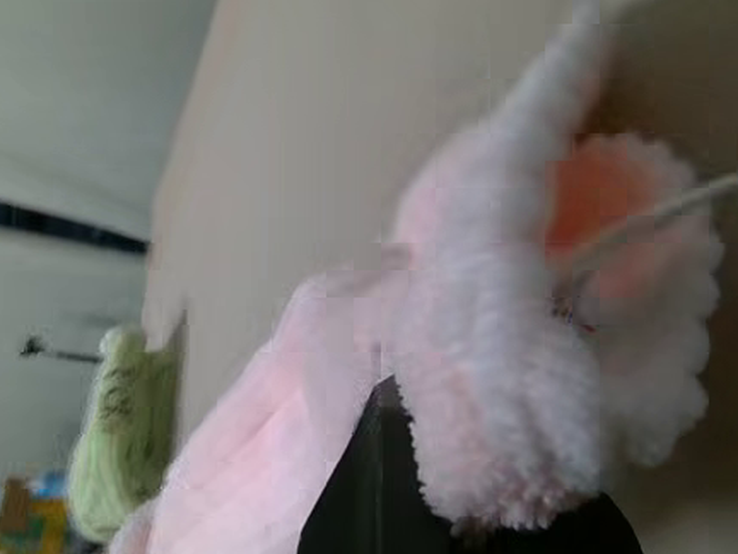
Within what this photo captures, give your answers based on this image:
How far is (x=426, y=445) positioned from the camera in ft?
0.208

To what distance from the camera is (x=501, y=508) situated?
59 mm

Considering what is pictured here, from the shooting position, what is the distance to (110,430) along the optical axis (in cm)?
52.0

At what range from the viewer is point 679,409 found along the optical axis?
82mm

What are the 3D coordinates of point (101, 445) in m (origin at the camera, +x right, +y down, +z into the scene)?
(-0.210, 0.133, 0.521)

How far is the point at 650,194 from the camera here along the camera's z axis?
0.101 meters

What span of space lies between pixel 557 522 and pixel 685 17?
0.101 meters

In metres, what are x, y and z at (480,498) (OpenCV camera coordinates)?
(0.010, 0.020, 0.059)

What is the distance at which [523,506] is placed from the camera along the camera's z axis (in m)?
0.059

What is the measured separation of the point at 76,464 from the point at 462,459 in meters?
0.579

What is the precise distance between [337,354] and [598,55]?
6.9 cm

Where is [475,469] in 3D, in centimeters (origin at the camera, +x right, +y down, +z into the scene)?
(1.0, 1.8, 6.1)

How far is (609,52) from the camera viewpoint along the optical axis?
0.121 m

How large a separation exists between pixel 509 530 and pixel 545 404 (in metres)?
0.012

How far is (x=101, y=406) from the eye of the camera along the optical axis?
0.531 meters

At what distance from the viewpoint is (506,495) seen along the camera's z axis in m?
0.059

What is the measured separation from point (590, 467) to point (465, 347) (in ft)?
0.054
